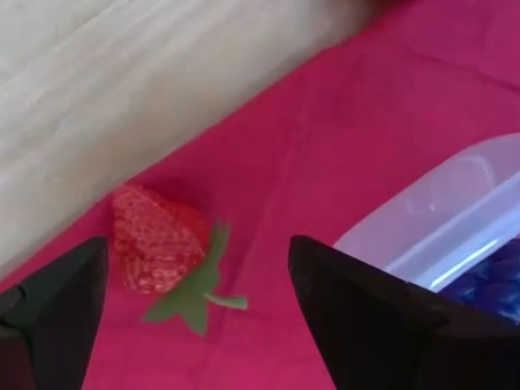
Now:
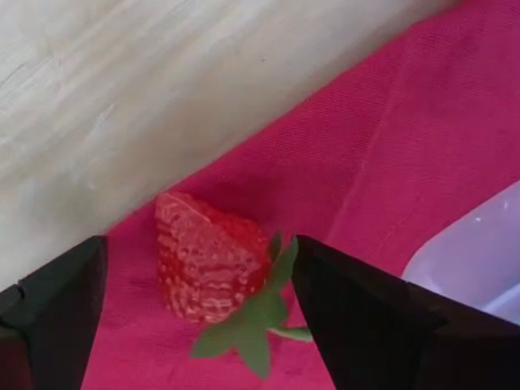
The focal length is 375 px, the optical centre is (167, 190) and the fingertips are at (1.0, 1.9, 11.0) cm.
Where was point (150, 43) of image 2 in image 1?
[108, 59]
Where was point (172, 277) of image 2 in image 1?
[127, 254]
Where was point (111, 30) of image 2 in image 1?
[75, 47]
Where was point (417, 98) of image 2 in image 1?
[327, 111]
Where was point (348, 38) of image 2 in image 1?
[272, 61]
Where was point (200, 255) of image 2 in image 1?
[151, 233]
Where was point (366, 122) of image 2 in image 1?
[286, 129]
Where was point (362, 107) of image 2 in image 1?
[283, 116]
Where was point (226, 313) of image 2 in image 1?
[173, 281]
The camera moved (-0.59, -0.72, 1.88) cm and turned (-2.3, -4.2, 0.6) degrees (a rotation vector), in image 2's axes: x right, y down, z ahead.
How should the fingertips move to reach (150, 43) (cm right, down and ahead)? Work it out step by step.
Match in image 1: (108, 59)
Lens distortion: small
Without the rotation = (108, 59) rotated by (2.3, 4.2, -0.6) degrees = (134, 44)
Disparity in x = 134 - 150 = -16 px
Pixels from centre = 134 - 167 = -33 px
Depth = (focal length * move right - pixels from centre * move ahead) / disparity = (375 * (-0.59) - (-33) * 1.88) / (-16) = (-221.25 - (-62.04)) / (-16) = -159.21 / (-16) = 10.0 cm
Right of the camera = (x - centre x) * depth / focal length = (150 - 167) * 10.0 / 375 = -0.5 cm
Down from the camera = (y - centre y) * depth / focal length = (43 - 190) * 10.0 / 375 = -3.9 cm
From the fingertips = (right, down, depth) - fingertips = (-0.5, -3.9, 10.0) - (1.0, 1.9, 11.0) = (-1.5, -5.8, -1.0) cm
Is that point where the fingertips would close? no
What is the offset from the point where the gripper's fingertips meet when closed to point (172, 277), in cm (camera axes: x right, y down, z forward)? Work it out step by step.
Match in image 1: (127, 254)
Lens distortion: small
Without the rotation = (127, 254) rotated by (2.3, 4.2, -0.6) degrees = (155, 239)
Disparity in y = 239 - 277 = -38 px
Pixels from centre = 239 - 190 = 49 px
Depth = (focal length * move down - pixels from centre * move ahead) / disparity = (375 * (-0.72) - 49 * 1.88) / (-38) = (-270 - 92.12) / (-38) = -362.12 / (-38) = 9.5 cm
Right of the camera = (x - centre x) * depth / focal length = (172 - 167) * 9.5 / 375 = 0.1 cm
Down from the camera = (y - centre y) * depth / focal length = (277 - 190) * 9.5 / 375 = 2.2 cm
From the fingertips = (right, down, depth) - fingertips = (0.1, 2.2, 9.5) - (1.0, 1.9, 11.0) = (-0.9, 0.3, -1.5) cm
Is that point where the fingertips would close? yes
